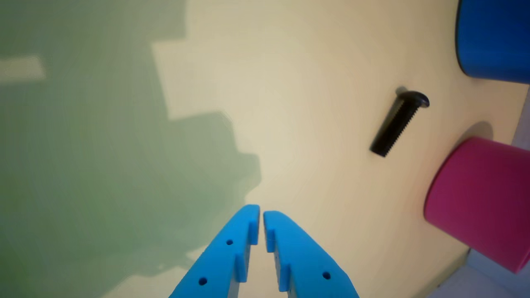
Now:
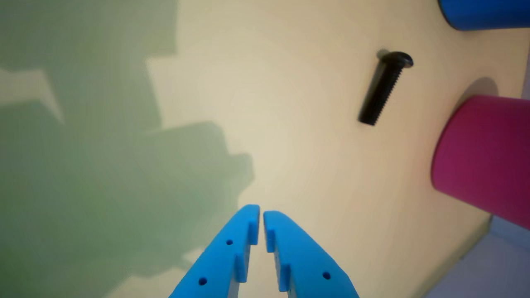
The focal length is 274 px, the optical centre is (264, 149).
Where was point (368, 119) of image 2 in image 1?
moved
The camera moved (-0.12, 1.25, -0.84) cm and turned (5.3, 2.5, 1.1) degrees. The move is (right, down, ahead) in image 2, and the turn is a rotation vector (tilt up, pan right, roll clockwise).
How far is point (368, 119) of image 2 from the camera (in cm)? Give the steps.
In image 1: it moved, so can't triangulate
Depth ≈ 21.0 cm
